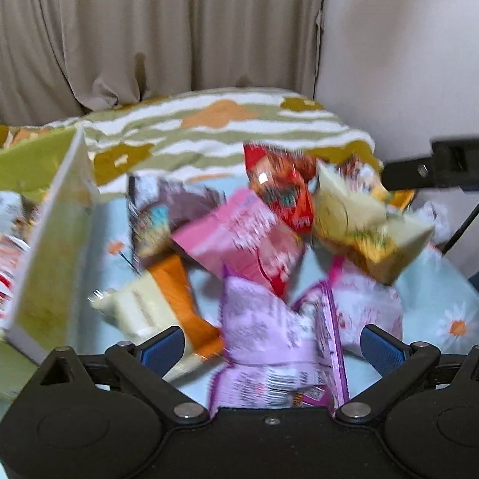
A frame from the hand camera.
<question>Looking from the camera, should the label 'the pink packet at (242, 235) is on the right of the cream-yellow packet at (382, 241)' be rejected?
1. yes 2. no</question>
<answer>1. yes</answer>
<question>If someone at the camera is told to take the leftmost of the two, which do they pick, the cream-yellow packet at (382, 241) or the pink packet at (242, 235)?
1. the cream-yellow packet 2. the pink packet</question>
<answer>2. the pink packet</answer>
